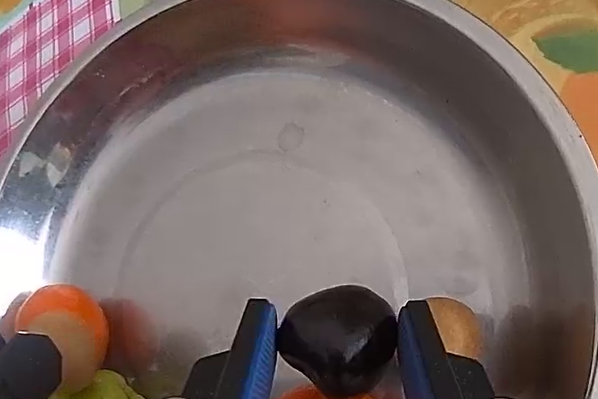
Determine whether the dark plum located at (338, 341) is wider than 15 mm. True or false?
=> true
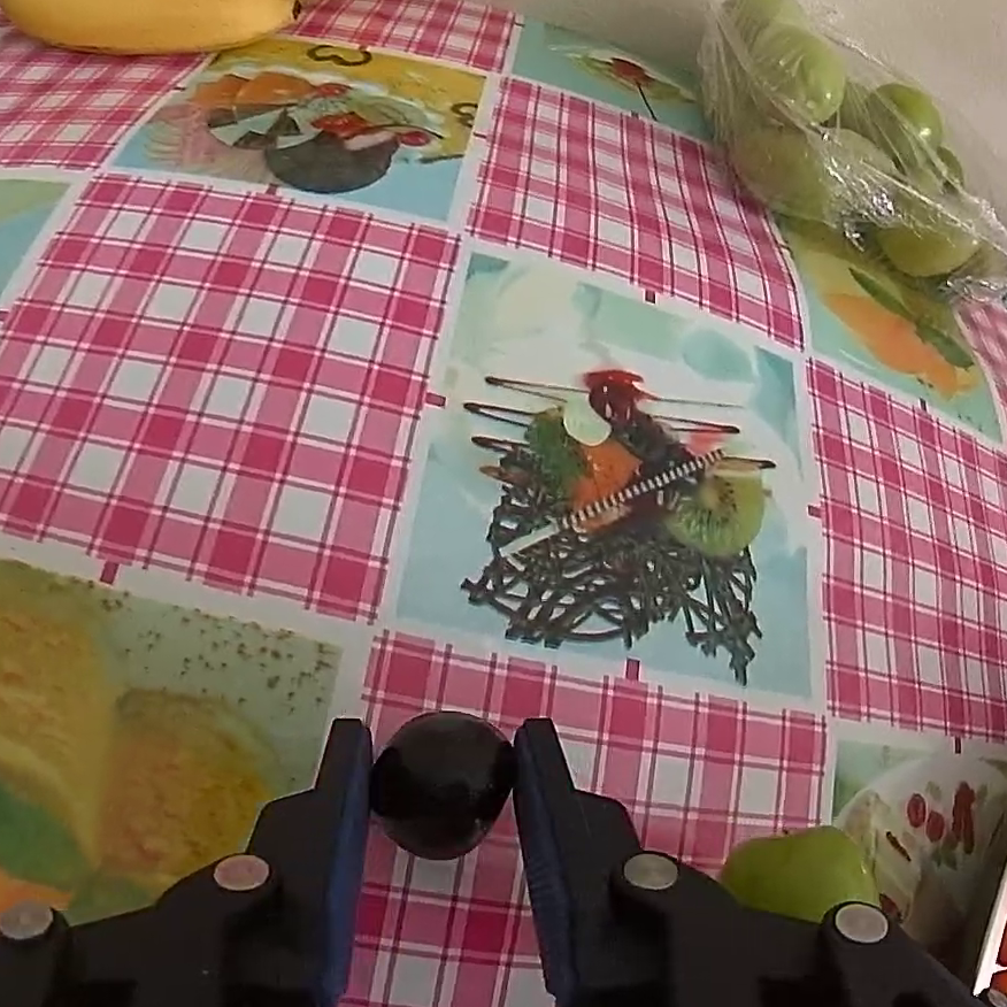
Determine whether the small dark round plum located at (441, 801) is wider than 34 mm. True or false?
=> false
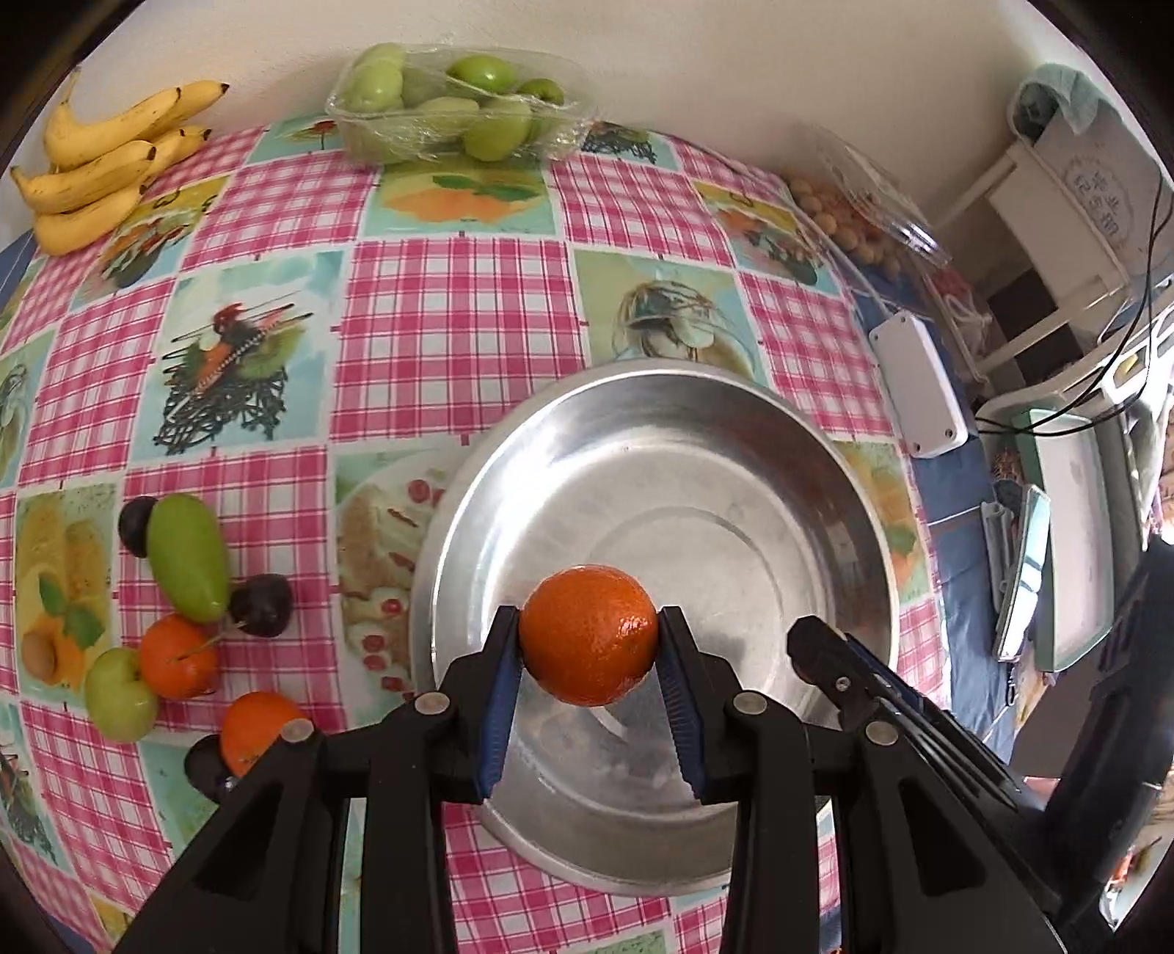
Determine whether the round orange mandarin located at (589, 635) is wider than 18 mm. True or false?
=> true
